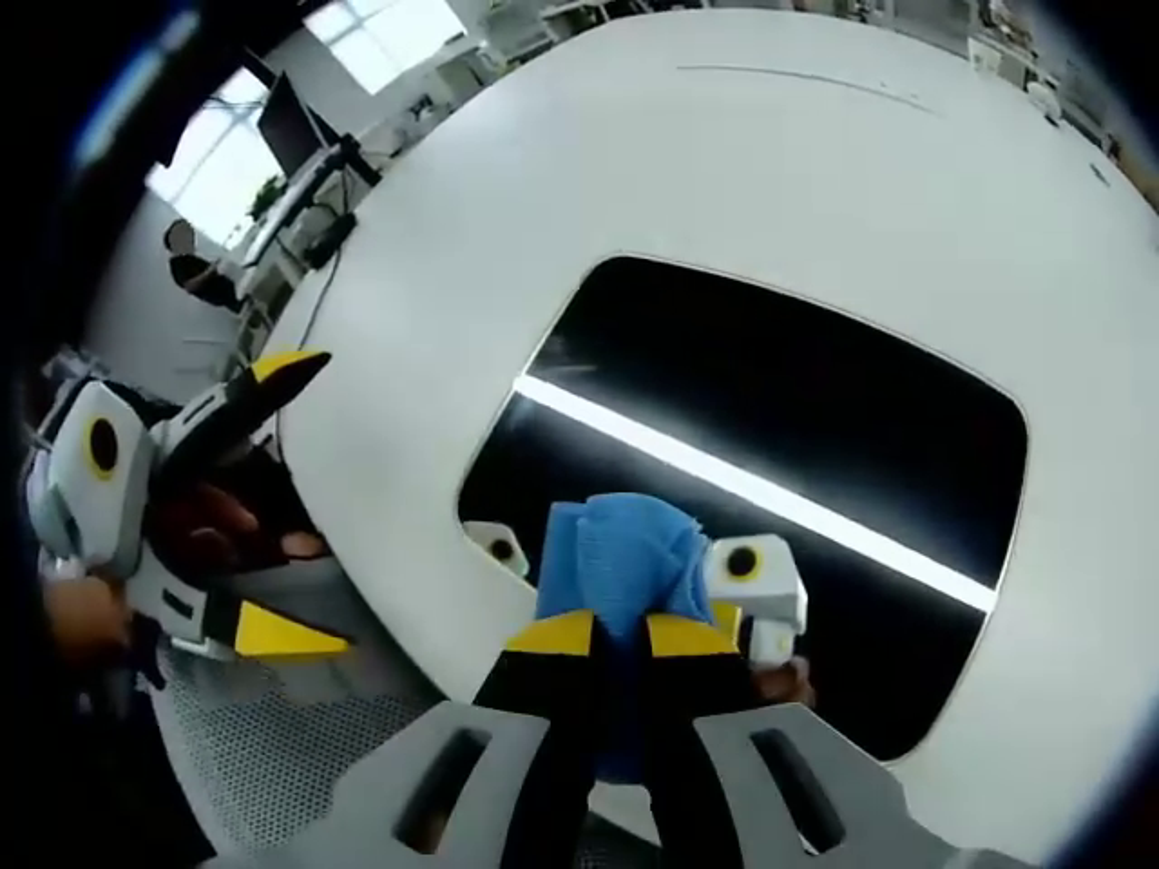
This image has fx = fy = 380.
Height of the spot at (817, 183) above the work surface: 0.0 inches.
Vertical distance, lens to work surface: 5.6 inches.
